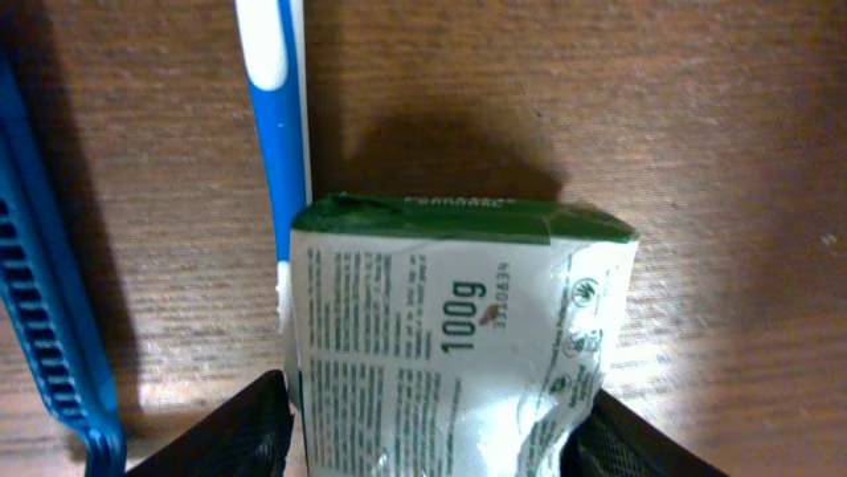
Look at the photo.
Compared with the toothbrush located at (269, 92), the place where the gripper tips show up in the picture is lower.
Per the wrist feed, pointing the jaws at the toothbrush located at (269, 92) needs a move up.
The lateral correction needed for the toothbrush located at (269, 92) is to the left.
